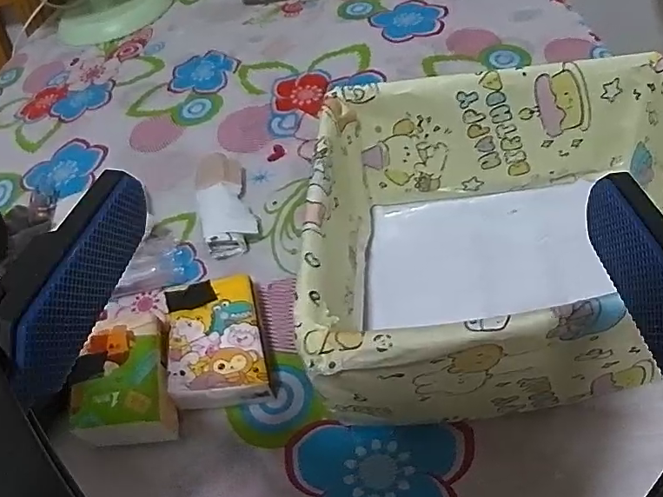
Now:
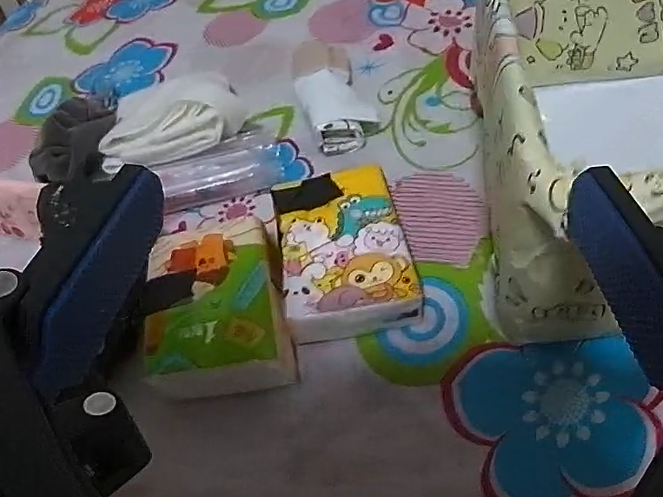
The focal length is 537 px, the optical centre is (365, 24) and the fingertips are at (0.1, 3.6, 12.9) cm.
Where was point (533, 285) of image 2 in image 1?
[326, 391]
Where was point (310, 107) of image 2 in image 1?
[204, 218]
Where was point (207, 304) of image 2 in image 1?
[113, 378]
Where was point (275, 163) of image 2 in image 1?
[176, 264]
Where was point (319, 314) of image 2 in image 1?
[191, 392]
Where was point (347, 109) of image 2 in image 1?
[232, 221]
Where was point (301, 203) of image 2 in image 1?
[185, 304]
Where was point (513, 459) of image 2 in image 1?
out of view
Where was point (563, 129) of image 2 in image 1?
[403, 247]
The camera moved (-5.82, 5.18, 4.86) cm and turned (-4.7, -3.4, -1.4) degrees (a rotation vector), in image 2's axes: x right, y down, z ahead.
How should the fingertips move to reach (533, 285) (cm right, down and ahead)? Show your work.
Same point in image 1: (326, 391)
Lens distortion: too large to triangulate
Estimated depth ≈ 13.6 cm
Right of the camera ≈ 4.8 cm
Down from the camera ≈ 7.5 cm
Offset = (right, down, depth) - fingertips = (4.8, 7.5, 13.6) - (0.1, 3.6, 12.9) = (4.7, 3.9, 0.7) cm
Between the fingers? no
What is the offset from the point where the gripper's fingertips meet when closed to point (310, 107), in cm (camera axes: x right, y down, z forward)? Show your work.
Same point in image 1: (204, 218)
Lens distortion: too large to triangulate
Estimated depth ≈ 28.4 cm
Right of the camera = (x - centre x) * depth / focal length = (310 - 365) * 28.4 / 537 = -2.9 cm
Down from the camera = (y - centre y) * depth / focal length = (107 - 24) * 28.4 / 537 = 4.4 cm
Offset = (right, down, depth) - fingertips = (-2.9, 4.4, 28.4) - (0.1, 3.6, 12.9) = (-3.0, 0.8, 15.5) cm
Between the fingers? no
